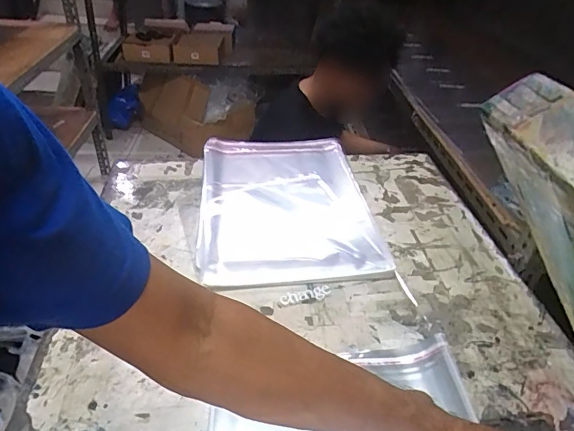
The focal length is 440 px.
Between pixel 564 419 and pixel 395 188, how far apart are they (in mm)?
495

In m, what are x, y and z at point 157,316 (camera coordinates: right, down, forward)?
(-0.087, 0.068, 0.299)

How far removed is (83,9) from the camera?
214.3 centimetres

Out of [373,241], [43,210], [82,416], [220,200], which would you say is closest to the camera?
[43,210]

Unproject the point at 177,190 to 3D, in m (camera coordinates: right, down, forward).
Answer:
(-0.214, -0.048, 0.861)

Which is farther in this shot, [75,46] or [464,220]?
[75,46]

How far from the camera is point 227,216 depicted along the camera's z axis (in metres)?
0.820

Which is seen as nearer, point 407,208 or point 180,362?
point 180,362

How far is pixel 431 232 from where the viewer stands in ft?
2.610

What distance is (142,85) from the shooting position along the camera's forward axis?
2705 millimetres

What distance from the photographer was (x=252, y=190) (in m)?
0.879

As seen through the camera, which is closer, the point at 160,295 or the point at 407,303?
the point at 160,295

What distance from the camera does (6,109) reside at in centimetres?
23.0

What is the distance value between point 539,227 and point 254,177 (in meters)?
0.686

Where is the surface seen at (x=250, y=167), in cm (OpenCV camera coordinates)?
(-7.6, -9.9, 92.2)

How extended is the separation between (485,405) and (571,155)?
44.3 centimetres

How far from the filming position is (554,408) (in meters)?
0.525

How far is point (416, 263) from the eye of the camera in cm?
72.5

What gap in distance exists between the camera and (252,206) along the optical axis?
0.841m

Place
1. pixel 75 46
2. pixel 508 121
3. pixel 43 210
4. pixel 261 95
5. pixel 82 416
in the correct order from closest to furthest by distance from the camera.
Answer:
1. pixel 508 121
2. pixel 43 210
3. pixel 82 416
4. pixel 75 46
5. pixel 261 95

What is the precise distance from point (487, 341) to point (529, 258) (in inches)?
7.08

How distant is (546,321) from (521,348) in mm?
74

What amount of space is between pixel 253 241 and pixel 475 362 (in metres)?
0.394
